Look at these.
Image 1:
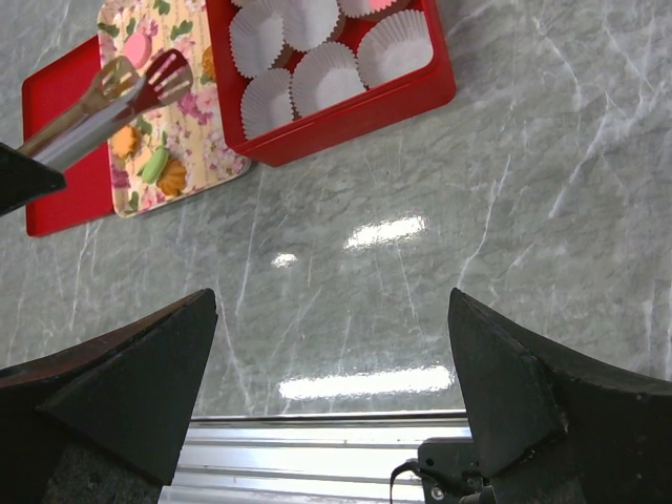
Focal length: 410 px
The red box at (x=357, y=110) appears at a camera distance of thirty-three centimetres.
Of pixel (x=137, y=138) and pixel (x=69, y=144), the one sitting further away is pixel (x=137, y=138).
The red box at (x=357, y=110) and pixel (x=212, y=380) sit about thirty-two centimetres from each other.
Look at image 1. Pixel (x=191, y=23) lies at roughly forty-eight centimetres from the camera.
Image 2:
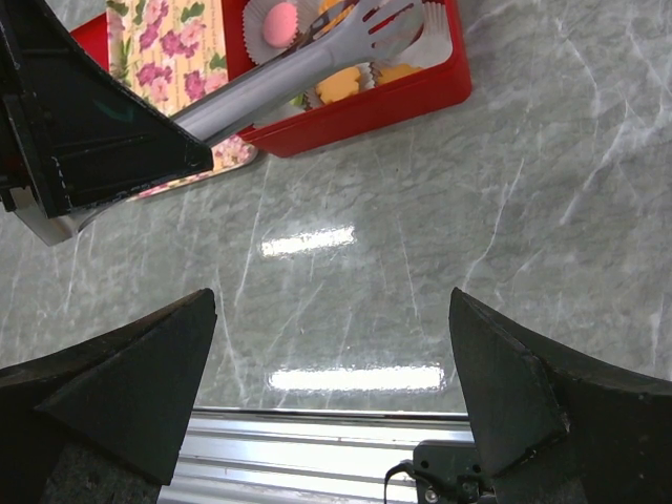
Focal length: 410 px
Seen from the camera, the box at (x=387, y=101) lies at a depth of thirty-two centimetres.
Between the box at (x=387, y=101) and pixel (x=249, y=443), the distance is thirty-five centimetres.
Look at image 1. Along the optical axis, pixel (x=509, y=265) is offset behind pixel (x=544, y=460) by twenty-four centimetres.
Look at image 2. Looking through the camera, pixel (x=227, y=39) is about thirty-eight centimetres away.
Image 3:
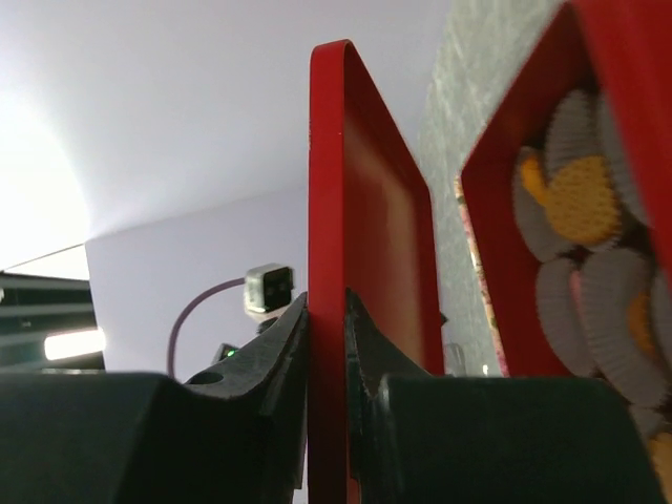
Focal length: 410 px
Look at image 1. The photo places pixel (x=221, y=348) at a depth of forty-four centimetres.
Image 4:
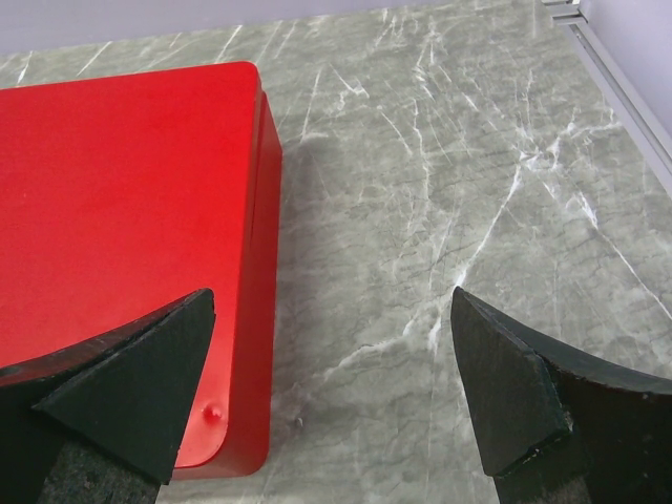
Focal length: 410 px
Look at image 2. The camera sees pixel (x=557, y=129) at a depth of thirty-one centimetres.
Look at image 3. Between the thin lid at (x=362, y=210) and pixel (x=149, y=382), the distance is fifteen centimetres.
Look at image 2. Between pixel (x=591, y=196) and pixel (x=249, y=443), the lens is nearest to pixel (x=591, y=196).
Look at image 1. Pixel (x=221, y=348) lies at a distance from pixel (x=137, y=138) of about twenty-eight centimetres.
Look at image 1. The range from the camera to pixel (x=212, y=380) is forty-five centimetres.
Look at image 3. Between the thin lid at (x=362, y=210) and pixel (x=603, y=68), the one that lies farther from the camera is the thin lid at (x=362, y=210).
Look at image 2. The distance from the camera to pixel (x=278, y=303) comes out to forty-one centimetres.
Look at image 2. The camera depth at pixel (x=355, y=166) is thirty-eight centimetres.
